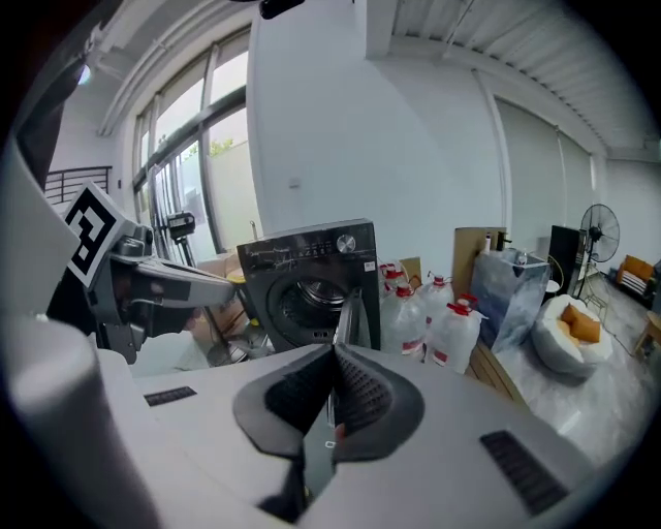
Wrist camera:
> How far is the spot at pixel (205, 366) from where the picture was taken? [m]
1.0 meters
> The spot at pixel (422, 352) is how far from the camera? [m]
0.8 meters
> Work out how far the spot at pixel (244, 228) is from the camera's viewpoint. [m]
1.8 meters
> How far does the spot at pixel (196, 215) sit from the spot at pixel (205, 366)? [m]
2.0 meters
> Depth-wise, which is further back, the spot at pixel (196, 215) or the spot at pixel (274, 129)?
the spot at pixel (196, 215)
